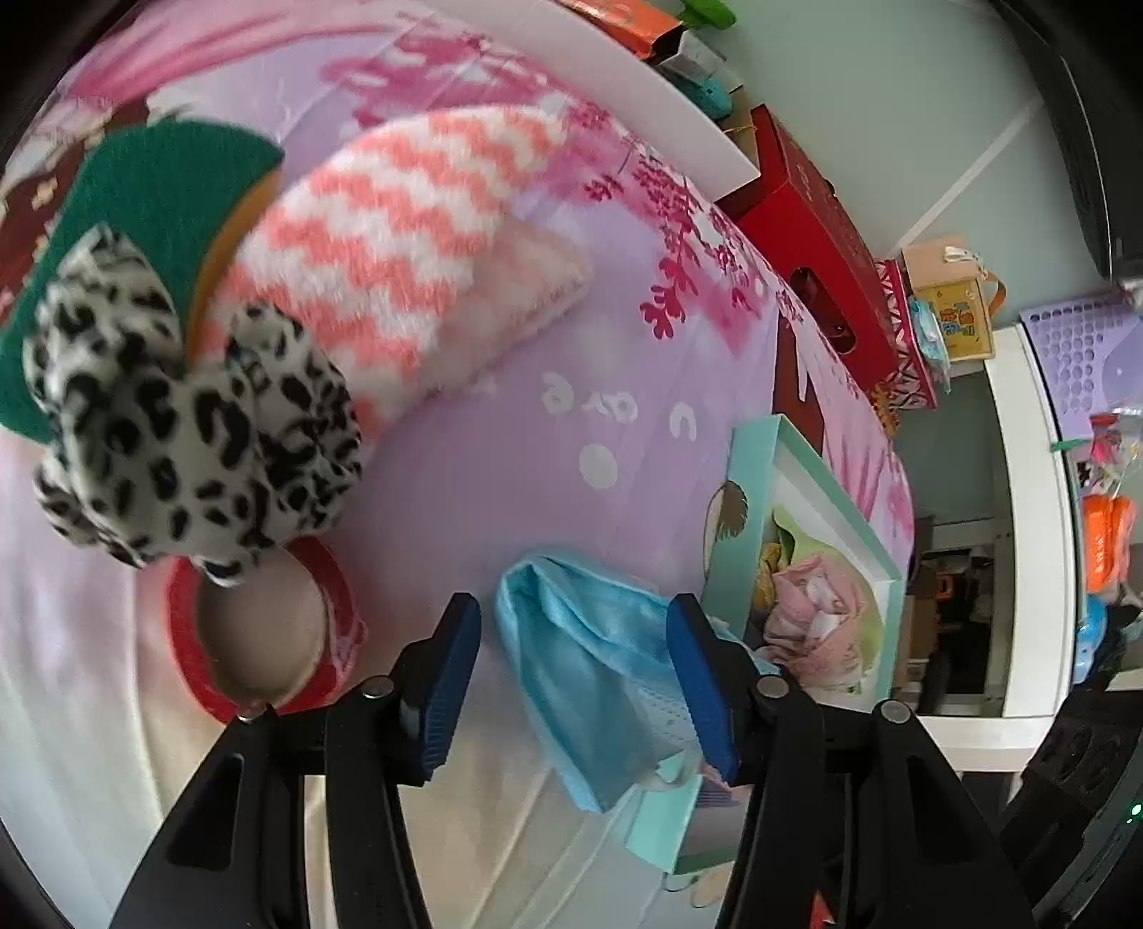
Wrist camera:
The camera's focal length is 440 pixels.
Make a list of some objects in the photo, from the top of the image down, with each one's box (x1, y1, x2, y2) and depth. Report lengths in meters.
- red cardboard box: [720, 106, 897, 390]; 0.327 m
- pink striped fuzzy cloth: [195, 106, 592, 443]; 0.093 m
- teal cardboard box: [627, 414, 904, 874]; 0.180 m
- light blue cloth: [495, 550, 700, 812]; 0.122 m
- pink cloth: [761, 554, 869, 689]; 0.128 m

